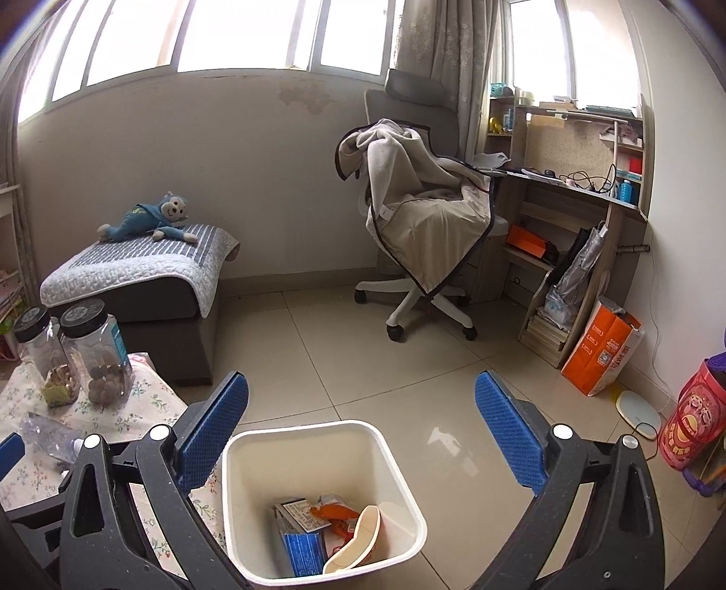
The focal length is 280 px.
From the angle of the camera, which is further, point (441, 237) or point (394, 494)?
point (441, 237)

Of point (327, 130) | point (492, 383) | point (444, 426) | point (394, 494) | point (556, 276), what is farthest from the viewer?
point (327, 130)

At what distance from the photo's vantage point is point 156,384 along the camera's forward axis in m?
0.380

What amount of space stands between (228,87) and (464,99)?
109.2cm

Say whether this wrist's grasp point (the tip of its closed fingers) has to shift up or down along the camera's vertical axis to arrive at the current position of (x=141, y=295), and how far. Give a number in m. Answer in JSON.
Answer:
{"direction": "up", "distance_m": 0.040}

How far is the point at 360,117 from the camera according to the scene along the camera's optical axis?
1.117 meters

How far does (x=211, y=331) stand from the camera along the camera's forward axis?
0.777 metres

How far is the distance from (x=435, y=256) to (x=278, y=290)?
0.801 m

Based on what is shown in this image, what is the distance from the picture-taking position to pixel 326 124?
1072 mm

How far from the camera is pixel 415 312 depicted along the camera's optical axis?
4.111 feet

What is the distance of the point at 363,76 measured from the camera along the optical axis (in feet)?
3.347

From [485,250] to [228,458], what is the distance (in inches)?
53.15

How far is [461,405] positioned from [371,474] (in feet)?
1.592

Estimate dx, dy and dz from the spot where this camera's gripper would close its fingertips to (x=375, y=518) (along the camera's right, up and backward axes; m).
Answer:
(0.017, -0.299, -0.199)

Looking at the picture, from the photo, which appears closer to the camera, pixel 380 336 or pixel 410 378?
pixel 410 378

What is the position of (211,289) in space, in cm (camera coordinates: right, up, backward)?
(-40.9, 2.1, -67.5)

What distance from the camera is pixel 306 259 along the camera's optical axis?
4.333ft

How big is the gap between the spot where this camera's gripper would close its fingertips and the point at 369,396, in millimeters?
697

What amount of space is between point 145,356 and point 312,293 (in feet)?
3.032

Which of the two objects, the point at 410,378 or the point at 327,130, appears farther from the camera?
the point at 327,130

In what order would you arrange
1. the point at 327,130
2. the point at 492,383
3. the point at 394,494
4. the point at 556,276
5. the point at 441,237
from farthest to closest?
the point at 327,130
the point at 556,276
the point at 441,237
the point at 394,494
the point at 492,383

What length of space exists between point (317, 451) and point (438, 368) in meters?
0.636

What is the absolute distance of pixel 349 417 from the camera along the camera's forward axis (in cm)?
69.6

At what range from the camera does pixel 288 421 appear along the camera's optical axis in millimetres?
659

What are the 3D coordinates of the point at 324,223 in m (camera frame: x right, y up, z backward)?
(-0.185, 0.348, -1.284)

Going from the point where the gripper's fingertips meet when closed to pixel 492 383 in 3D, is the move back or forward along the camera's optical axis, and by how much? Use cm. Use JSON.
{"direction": "back", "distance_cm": 3.5}

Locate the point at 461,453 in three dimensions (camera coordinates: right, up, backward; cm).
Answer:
(25.2, -40.1, -60.8)
